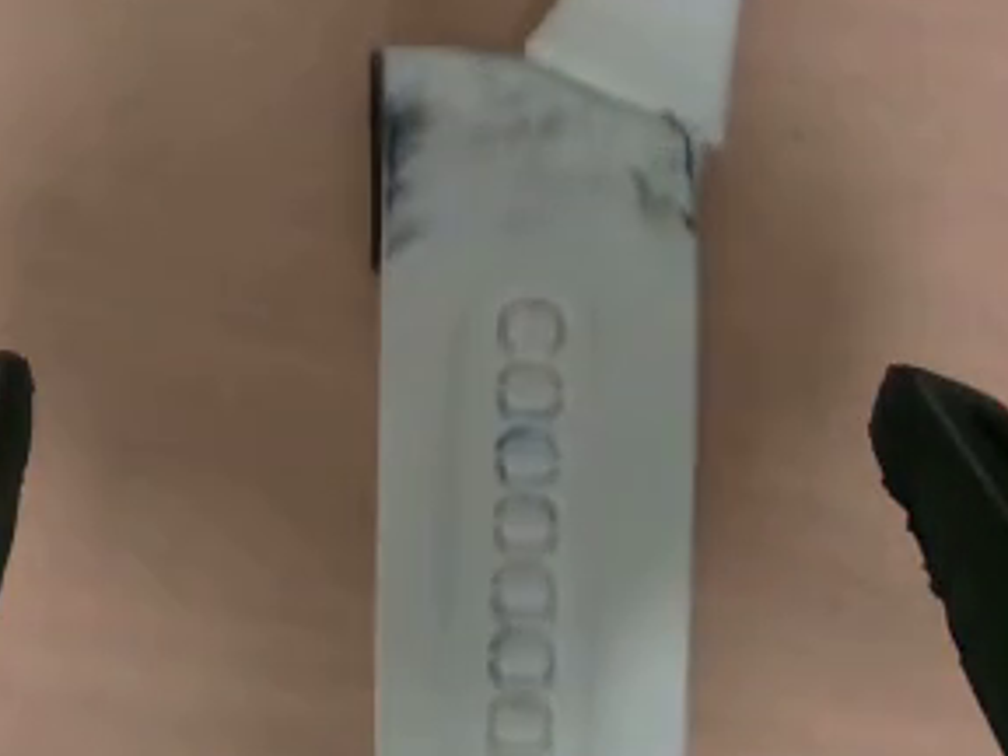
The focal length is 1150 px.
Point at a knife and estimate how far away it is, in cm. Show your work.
Pixel: (540, 145)
Edge pixels: (382, 389), (696, 419)
Apparent size = √((696 - 382)² + (419 - 389)²) = 315 px
Physical size ≈ 4.4 cm
Distance from the camera = focal length × physical size / apparent size = 1150 × 4.4 / 315 = 16.1 cm
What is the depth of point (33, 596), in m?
0.171
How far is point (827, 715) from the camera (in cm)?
17.0
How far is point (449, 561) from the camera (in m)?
0.160
